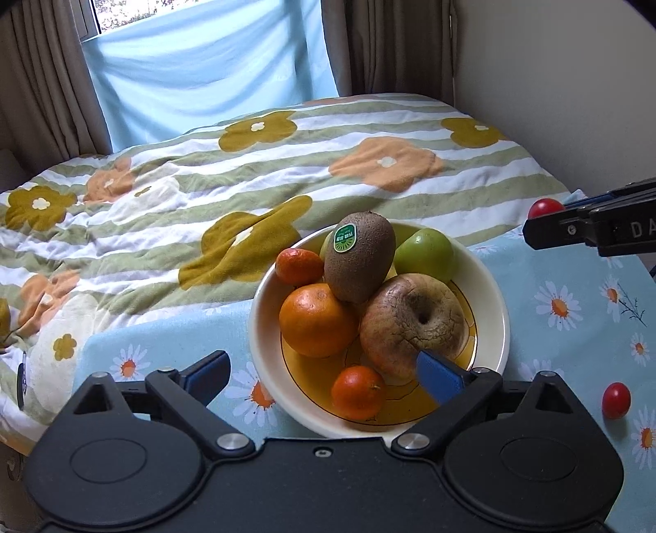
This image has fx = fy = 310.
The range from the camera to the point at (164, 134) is 1198 millimeters.
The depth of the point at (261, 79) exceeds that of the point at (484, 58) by 331 millimeters.
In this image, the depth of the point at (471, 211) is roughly 576 millimeters.
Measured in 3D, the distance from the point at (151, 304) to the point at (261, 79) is 1156 millimeters.
